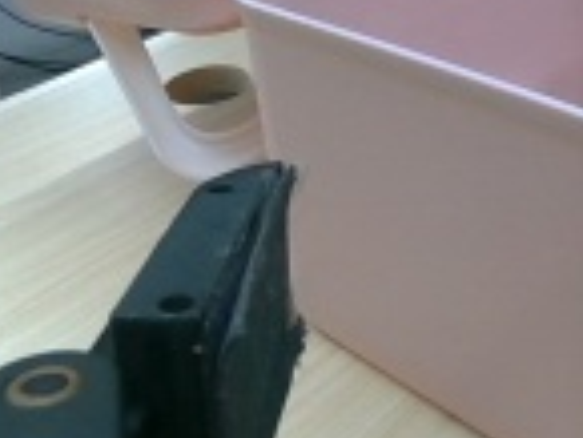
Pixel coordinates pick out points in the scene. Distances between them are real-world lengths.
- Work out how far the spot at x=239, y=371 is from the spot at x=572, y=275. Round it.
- 14 cm.
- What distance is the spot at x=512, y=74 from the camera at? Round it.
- 38 cm.
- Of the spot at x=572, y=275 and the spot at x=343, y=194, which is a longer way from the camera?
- The spot at x=343, y=194.
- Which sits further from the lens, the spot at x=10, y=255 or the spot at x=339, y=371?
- The spot at x=10, y=255.
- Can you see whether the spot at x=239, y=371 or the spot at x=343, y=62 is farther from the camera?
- The spot at x=343, y=62.
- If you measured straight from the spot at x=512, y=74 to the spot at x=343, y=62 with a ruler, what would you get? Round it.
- 18 cm.
